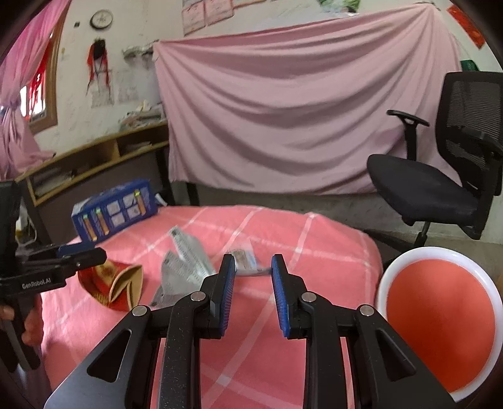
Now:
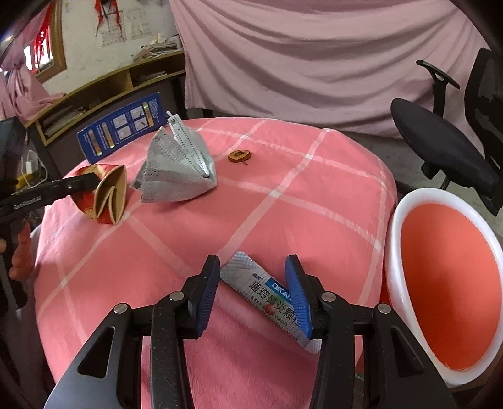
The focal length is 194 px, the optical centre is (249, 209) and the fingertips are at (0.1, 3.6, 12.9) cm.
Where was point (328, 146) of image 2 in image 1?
[314, 234]
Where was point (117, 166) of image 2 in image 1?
[131, 265]
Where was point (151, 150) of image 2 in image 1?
[163, 272]
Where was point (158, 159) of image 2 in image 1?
[170, 280]
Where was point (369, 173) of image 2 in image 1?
[354, 256]
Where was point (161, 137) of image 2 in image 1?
[169, 258]
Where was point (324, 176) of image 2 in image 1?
[313, 269]
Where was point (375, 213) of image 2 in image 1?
[361, 297]
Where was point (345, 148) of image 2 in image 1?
[330, 234]
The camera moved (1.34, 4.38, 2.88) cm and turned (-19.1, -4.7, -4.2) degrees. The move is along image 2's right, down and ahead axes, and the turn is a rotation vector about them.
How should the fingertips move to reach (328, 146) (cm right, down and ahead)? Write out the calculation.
In image 1: (314, 234)
Lens distortion: too large to triangulate
Estimated depth ≈ 25.2 cm
Right of the camera ≈ 11.4 cm
Down from the camera ≈ -9.2 cm
From the fingertips = (right, down, depth) − fingertips = (11.4, -9.2, 25.2) − (0.1, 3.6, 12.9) = (11.3, -12.8, 12.3) cm
Is that point where the fingertips would close? no
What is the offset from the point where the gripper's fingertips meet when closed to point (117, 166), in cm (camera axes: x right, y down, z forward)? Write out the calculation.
In image 1: (131, 265)
Lens distortion: too large to triangulate
Estimated depth ≈ 16.9 cm
Right of the camera ≈ -14.3 cm
Down from the camera ≈ -4.7 cm
From the fingertips = (right, down, depth) − fingertips = (-14.3, -4.7, 16.9) − (0.1, 3.6, 12.9) = (-14.4, -8.3, 4.0) cm
Is that point where the fingertips would close? no
